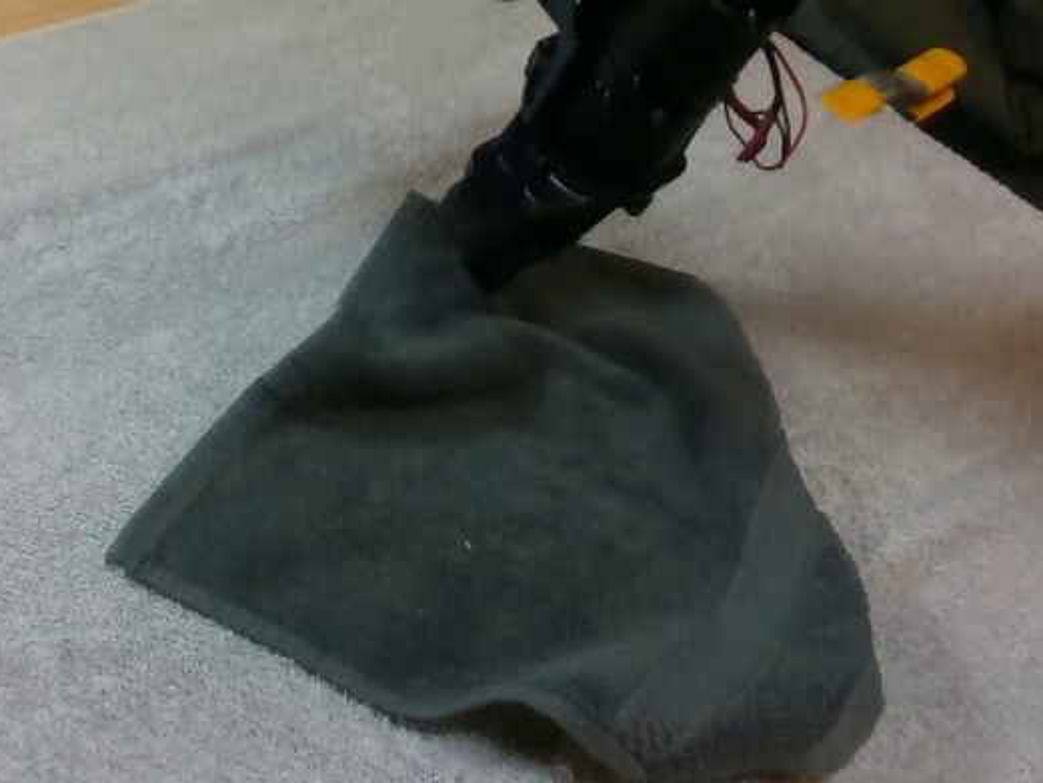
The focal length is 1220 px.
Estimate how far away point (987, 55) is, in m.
0.86
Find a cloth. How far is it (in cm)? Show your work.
Pixel: (533, 499)
Edge pixels: (234, 405), (862, 591)
Apparent span = √((862 − 234)² + (591 − 405)²) = 655 px
Real span ≈ 23.2 cm
Depth = focal length × real span ÷ apparent span = 1220 × 23.2 ÷ 655 = 43.2 cm
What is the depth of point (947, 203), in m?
0.61
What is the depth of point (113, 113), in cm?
53.0
